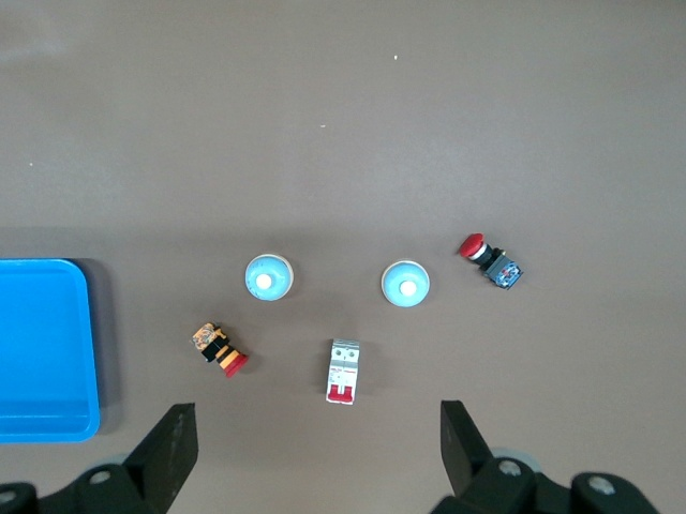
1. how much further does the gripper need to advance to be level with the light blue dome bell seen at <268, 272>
37.6 cm
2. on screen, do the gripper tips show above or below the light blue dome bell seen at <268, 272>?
below
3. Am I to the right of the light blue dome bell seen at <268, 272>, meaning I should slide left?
yes
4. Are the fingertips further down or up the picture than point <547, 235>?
down
